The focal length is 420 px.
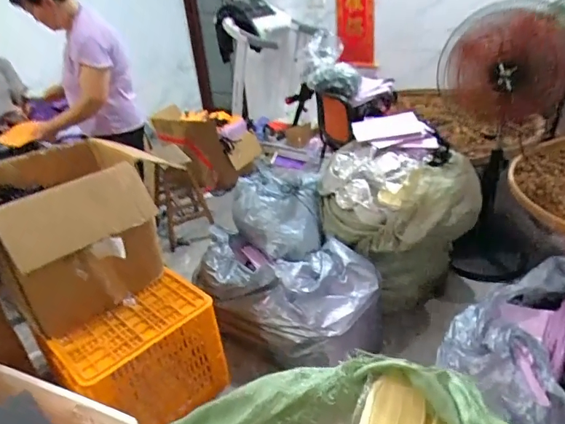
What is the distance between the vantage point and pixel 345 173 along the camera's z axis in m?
1.711

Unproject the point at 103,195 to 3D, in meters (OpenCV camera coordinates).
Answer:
(-0.520, -0.048, 1.232)

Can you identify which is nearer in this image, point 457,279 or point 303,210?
point 303,210

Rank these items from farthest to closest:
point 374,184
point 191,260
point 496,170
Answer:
point 191,260
point 496,170
point 374,184

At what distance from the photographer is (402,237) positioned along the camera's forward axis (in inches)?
60.37

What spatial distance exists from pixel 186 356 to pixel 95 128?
117.3 cm

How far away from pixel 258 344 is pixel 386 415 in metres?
0.954

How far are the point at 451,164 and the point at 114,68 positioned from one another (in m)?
1.485

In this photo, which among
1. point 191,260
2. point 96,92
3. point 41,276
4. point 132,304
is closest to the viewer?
point 41,276

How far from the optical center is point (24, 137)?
6.233ft

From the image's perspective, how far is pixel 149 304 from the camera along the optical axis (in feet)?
4.604

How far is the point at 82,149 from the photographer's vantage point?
60.55 inches

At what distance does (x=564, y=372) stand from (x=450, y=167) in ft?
2.631

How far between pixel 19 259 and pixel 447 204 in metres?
1.401

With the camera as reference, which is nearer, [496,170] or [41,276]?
[41,276]

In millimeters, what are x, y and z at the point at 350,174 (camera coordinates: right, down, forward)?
(272, -150, 1693)

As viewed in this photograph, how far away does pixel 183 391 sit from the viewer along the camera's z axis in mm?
1419

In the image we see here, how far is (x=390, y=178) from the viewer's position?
160.5cm

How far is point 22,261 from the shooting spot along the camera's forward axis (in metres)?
1.155

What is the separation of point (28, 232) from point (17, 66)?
1.612m

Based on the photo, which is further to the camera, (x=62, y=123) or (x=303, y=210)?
(x=62, y=123)

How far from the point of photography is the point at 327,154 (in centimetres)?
293.1

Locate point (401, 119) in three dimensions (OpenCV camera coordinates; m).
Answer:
(0.515, -0.401, 1.833)
